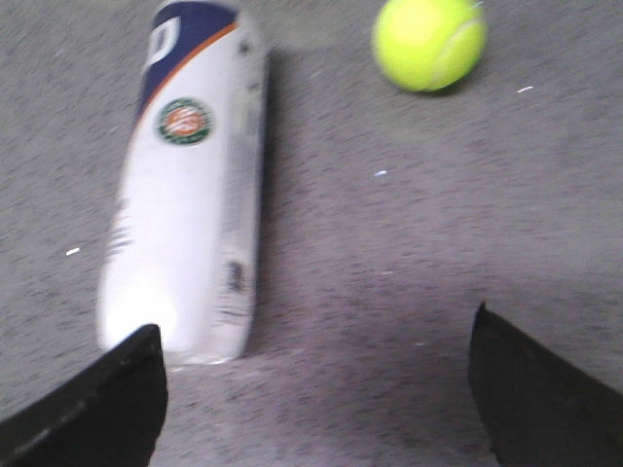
Prompt: tcp to the ball along the approach axis, how far
1. 0.212 meters 2. 0.375 meters
Response: 1

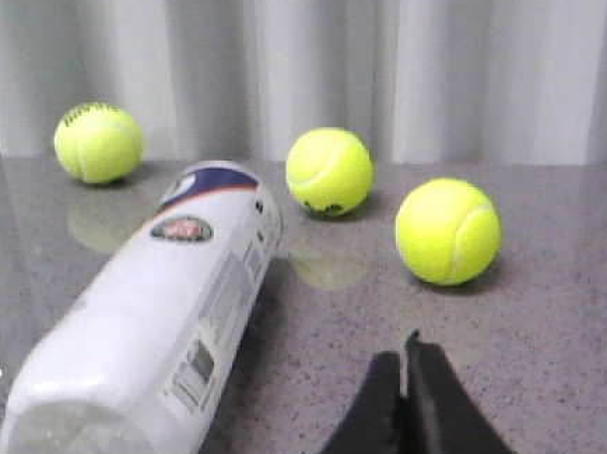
Prompt: tcp to the Wilson tennis ball at 330,171 along the approach axis, how far
1. 0.209 meters 2. 0.401 meters
Response: 2

